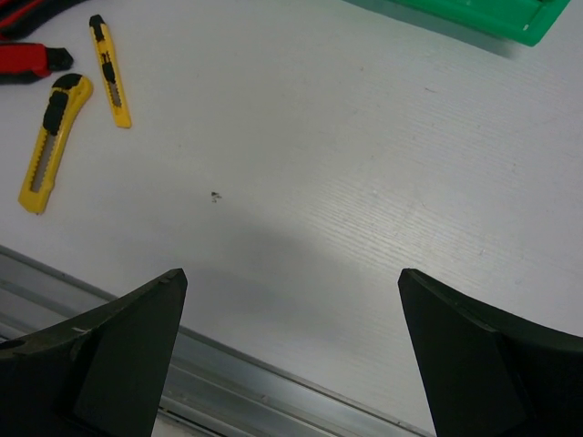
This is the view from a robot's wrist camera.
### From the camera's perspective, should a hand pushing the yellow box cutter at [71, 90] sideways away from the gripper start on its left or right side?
right

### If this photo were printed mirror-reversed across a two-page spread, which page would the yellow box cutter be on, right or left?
right

